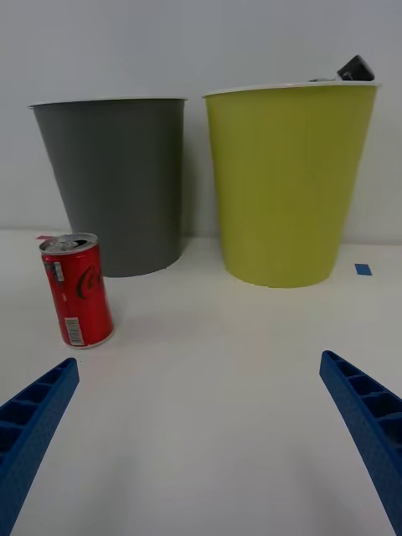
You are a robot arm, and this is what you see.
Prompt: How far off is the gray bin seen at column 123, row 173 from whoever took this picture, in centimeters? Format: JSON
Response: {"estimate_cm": 40.2}

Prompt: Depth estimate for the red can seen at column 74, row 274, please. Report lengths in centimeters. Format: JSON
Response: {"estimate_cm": 28.7}

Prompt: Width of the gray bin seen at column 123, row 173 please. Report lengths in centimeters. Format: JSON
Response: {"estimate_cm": 16.3}

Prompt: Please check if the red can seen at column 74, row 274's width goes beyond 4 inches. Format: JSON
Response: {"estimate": false}

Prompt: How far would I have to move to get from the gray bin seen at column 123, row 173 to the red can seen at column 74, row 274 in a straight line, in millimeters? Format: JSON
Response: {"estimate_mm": 168}

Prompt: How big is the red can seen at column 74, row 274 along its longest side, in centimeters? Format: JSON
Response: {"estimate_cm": 11.1}

